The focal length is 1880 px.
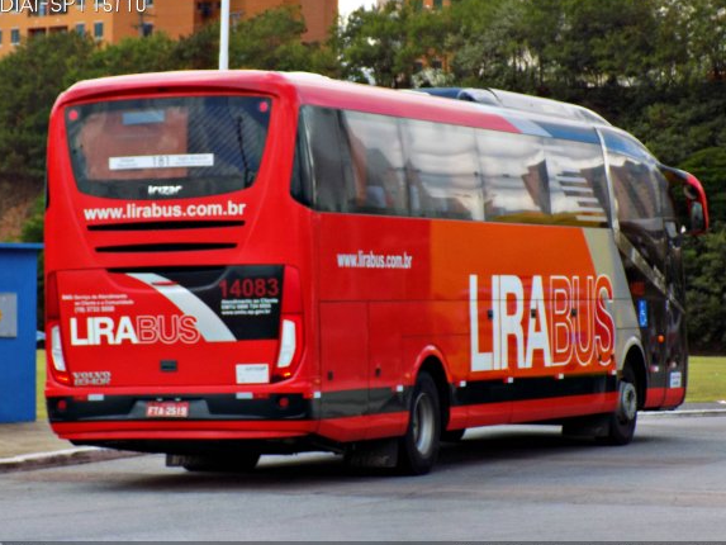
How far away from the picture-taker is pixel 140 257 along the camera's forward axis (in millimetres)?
16842

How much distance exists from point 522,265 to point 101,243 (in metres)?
5.50

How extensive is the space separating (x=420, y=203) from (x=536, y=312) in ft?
9.90

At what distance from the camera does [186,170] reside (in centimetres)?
1667

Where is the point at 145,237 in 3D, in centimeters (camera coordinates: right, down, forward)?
(-195, -31, 1683)

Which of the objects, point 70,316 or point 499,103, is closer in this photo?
point 70,316

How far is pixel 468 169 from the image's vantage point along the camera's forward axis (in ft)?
64.2

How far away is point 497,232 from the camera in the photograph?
20.1m

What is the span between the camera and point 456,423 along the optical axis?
1902cm

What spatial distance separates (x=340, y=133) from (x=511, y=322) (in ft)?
13.5

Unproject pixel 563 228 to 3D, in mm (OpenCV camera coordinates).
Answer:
(2302, -503, 21673)

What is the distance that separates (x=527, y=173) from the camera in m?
20.9

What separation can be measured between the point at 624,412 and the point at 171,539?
37.9ft

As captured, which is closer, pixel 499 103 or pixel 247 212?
pixel 247 212

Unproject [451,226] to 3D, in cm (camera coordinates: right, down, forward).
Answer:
(90, -47, 1913)

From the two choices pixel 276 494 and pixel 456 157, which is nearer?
pixel 276 494

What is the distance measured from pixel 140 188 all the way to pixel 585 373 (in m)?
7.30

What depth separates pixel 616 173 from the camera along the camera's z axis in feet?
77.1

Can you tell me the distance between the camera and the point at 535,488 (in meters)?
16.4

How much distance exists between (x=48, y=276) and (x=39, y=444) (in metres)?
4.24

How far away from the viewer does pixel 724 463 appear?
63.5 ft
